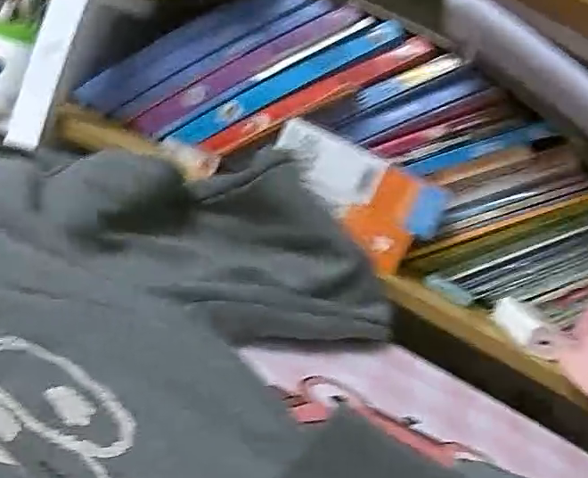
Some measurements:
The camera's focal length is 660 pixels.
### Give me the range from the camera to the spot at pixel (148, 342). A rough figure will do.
~316 mm

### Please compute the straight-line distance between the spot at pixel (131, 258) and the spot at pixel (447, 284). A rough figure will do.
~273 mm

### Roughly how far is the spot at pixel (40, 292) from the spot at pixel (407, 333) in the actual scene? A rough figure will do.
~346 mm

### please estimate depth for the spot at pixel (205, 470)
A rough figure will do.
~242 mm

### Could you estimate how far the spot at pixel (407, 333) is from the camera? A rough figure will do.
~570 mm

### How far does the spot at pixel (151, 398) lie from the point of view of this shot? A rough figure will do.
~274 mm

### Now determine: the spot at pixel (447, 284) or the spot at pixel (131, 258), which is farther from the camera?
the spot at pixel (447, 284)

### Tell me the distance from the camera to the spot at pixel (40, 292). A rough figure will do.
~312 mm

